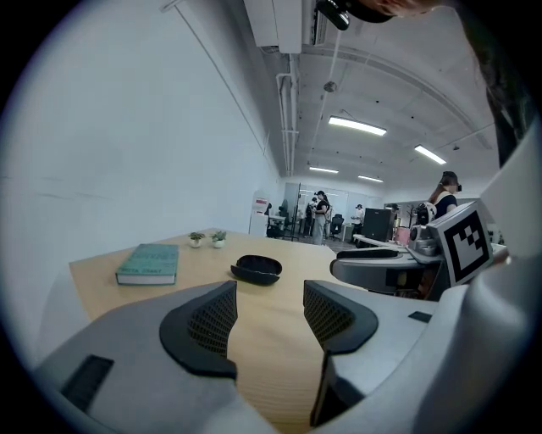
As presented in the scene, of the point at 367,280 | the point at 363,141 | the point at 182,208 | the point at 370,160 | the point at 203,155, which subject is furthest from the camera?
the point at 370,160

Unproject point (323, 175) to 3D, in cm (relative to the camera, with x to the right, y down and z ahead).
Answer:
(209.7, -170.4, 482.4)

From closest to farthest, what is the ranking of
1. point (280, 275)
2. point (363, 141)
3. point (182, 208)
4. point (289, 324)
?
point (289, 324) → point (280, 275) → point (182, 208) → point (363, 141)

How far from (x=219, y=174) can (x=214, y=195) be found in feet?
0.728

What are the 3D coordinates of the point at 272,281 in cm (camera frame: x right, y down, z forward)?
(0.3, 20.0, 36.8)

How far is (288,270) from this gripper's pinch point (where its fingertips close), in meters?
0.430

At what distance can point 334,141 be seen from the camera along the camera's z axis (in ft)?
12.845

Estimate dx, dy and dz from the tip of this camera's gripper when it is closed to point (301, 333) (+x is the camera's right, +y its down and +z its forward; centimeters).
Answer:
(5.5, 18.8, 9.6)

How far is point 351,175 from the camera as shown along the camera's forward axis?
15.422 ft

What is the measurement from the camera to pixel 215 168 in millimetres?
1089

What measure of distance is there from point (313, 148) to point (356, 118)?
231.5 centimetres

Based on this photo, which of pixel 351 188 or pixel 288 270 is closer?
pixel 288 270

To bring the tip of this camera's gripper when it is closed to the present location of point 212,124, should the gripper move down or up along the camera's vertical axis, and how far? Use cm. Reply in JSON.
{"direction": "up", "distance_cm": 84.7}

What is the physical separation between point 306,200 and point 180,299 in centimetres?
511.6

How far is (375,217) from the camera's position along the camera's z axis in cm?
172.3

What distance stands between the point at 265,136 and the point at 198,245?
2790mm

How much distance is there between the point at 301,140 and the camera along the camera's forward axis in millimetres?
4296

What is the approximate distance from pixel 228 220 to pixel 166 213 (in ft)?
2.877

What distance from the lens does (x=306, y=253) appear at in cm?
75.0

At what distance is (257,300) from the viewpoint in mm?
302

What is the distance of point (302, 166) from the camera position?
492.2 cm

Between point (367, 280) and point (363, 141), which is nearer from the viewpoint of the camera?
point (367, 280)

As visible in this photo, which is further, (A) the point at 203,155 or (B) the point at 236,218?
(B) the point at 236,218

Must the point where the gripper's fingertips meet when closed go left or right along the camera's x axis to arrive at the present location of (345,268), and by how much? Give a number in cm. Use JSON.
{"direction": "right", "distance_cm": 7.7}

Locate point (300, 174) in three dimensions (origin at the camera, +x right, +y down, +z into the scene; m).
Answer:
(1.168, -1.733, 4.938)

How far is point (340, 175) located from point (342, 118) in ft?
10.580

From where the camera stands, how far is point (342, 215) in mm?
4683
